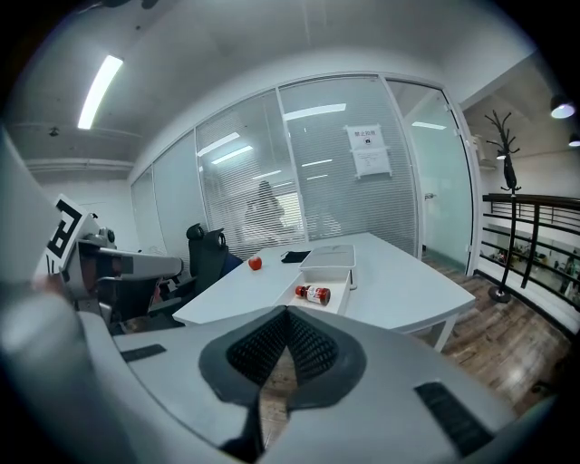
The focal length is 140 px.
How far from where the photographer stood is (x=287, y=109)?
40.43 inches

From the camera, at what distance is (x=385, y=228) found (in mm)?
1072

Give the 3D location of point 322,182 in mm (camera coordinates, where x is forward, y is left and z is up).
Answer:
(1112, -272, 451)

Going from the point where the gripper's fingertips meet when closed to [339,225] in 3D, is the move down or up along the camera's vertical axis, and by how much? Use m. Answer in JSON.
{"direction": "up", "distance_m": 0.140}

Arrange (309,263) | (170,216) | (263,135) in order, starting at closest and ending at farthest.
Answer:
(309,263), (263,135), (170,216)

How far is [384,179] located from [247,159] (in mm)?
1264

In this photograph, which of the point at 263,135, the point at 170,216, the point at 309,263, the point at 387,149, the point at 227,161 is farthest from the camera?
the point at 170,216

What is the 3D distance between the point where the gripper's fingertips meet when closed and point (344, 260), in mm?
405

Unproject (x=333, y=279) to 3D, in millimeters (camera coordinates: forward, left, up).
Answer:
(441, -148, -151)

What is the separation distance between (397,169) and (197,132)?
2183 millimetres

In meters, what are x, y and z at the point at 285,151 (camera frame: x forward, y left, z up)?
(1.117, 0.039, 0.749)

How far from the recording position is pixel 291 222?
1233mm

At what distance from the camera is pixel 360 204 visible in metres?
1.082

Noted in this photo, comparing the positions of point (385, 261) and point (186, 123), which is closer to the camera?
point (385, 261)

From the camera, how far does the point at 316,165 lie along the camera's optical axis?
109.2cm

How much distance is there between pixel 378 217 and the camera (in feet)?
3.510

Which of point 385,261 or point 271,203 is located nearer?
point 385,261

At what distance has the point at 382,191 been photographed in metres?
1.022

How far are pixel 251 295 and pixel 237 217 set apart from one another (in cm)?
100.9

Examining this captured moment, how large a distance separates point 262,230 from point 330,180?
2.521ft

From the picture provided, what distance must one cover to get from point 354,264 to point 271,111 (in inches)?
58.86

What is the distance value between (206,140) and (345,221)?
172.8cm

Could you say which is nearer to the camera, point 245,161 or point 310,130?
point 310,130

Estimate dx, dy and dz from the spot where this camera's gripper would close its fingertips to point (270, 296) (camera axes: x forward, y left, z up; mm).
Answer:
(356, 64, -167)

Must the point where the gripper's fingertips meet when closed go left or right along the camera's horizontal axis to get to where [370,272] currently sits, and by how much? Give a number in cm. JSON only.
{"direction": "right", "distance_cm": 31.9}

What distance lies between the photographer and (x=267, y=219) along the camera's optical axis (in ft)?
4.168

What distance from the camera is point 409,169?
3.050ft
